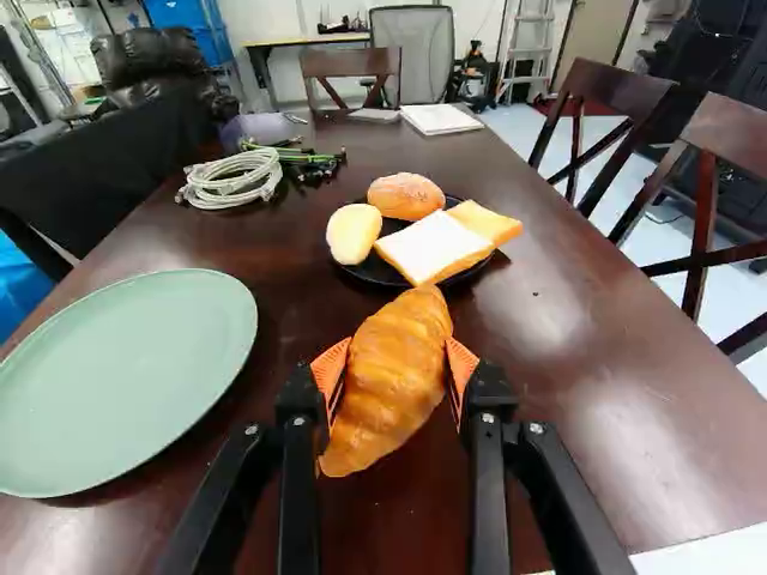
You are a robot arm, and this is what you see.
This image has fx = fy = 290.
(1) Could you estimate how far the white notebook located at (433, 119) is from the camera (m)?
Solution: 0.852
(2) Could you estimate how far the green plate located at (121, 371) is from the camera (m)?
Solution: 0.277
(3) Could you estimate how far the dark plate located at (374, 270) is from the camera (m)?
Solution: 0.374
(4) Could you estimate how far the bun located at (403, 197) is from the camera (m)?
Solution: 0.413
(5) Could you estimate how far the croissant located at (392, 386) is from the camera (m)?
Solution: 0.152
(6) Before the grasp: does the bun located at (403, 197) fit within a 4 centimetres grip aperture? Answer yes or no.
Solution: no
